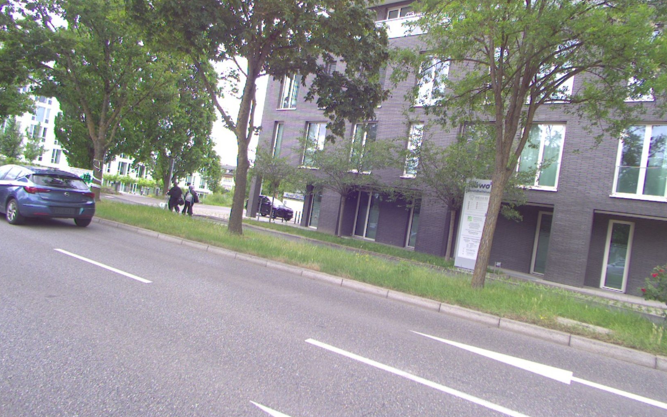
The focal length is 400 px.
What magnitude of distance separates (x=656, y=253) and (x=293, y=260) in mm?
14027

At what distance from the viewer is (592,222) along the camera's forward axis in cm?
1475

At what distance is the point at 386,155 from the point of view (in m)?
17.5

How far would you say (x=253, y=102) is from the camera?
1351 centimetres

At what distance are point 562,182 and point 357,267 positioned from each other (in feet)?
35.2

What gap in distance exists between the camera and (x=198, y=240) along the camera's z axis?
34.9ft

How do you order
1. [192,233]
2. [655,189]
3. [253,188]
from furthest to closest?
[253,188], [655,189], [192,233]

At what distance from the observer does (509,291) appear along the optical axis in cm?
872

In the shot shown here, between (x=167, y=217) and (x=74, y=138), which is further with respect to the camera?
(x=74, y=138)

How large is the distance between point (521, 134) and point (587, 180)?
7.57 m

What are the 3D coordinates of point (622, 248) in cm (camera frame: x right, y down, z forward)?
(1139, 153, 1542)

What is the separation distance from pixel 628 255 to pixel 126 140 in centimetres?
3240

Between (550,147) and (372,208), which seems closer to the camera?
(550,147)

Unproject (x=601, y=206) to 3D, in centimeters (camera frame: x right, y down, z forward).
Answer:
(997, -6, 1456)

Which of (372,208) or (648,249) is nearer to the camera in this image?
(648,249)

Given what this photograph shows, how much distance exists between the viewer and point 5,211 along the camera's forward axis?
10625mm

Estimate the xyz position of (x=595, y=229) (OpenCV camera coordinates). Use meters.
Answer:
(10.55, 0.82, 15.76)

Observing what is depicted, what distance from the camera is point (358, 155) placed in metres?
17.1

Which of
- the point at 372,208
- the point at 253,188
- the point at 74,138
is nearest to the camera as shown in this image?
the point at 372,208

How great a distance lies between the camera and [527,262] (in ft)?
56.6

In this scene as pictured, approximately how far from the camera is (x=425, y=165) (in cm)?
1599

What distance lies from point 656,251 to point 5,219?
2114cm

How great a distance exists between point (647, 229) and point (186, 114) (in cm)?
3187
